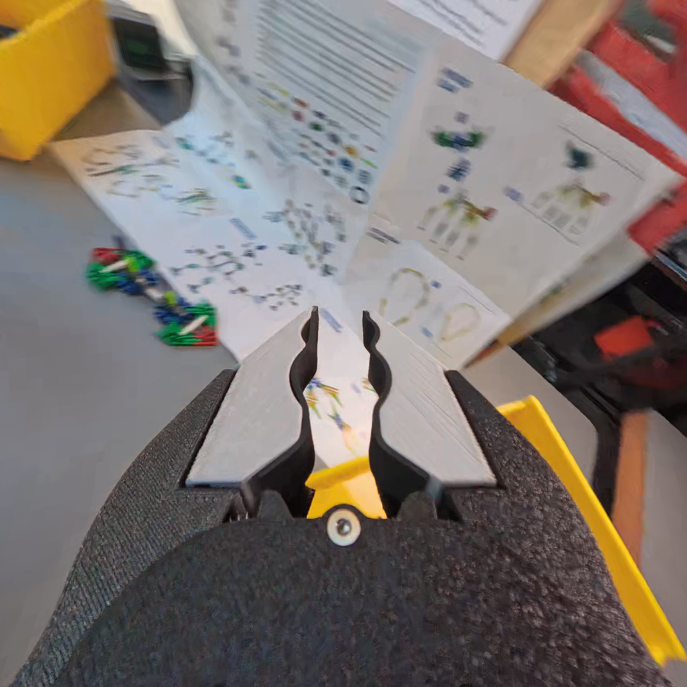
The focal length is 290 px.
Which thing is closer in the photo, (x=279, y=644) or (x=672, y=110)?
(x=279, y=644)

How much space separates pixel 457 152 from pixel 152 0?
3.10 m

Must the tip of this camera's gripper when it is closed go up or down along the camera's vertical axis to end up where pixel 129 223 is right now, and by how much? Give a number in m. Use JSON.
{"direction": "up", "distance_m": 0.134}

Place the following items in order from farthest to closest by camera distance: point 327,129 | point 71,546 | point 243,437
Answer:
point 327,129, point 71,546, point 243,437

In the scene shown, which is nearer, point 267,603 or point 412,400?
point 267,603

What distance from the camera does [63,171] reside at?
1.180 ft

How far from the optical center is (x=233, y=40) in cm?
30.6

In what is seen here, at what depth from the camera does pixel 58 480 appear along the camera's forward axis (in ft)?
0.75

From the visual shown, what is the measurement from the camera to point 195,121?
458 mm

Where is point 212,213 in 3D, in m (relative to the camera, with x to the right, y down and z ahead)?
(-0.185, -0.184, 0.407)

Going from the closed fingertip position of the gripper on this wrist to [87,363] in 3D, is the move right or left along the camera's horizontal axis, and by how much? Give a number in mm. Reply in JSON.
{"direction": "left", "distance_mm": 242}

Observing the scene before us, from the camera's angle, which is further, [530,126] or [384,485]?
[530,126]

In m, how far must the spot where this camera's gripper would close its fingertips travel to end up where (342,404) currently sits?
0.21

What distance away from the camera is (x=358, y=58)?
0.25 m

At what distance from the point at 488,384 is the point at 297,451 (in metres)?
0.43

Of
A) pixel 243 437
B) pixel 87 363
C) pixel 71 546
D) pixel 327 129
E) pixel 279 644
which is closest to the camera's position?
pixel 279 644

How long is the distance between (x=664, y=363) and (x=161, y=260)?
2357 mm

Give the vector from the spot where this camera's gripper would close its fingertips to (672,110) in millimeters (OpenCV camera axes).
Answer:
(216, -138, 36)

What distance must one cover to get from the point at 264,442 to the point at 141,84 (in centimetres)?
70.2

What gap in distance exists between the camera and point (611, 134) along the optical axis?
0.19 meters

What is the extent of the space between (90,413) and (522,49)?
18.88 inches

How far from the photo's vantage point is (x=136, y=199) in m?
0.38

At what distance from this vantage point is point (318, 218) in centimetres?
38.1

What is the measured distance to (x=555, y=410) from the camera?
18.13 inches

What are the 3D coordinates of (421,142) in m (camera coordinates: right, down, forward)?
(0.070, -0.181, 0.259)

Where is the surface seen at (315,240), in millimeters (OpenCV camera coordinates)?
(-39, -144, 402)

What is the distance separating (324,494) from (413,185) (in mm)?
317
